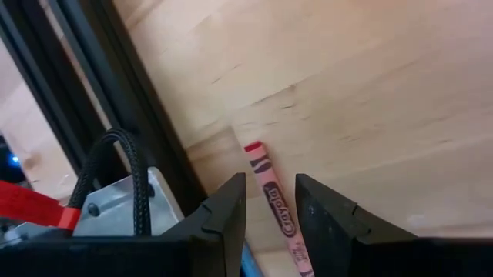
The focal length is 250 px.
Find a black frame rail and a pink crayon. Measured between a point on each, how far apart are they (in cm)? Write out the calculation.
Black frame rail: at (31, 41), depth ≈ 14.1 cm
Pink crayon: at (267, 181), depth ≈ 12.1 cm
Gap across the image ≈ 15.4 cm
Depth gap = 14.1 − 12.1 = 2.0 cm
Distance = √(gap across the image² + depth gap²) = √(15.4² + 2.0²) = 15.5 cm
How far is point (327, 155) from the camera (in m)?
0.107
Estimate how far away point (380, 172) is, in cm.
10.0
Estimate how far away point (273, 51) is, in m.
0.103
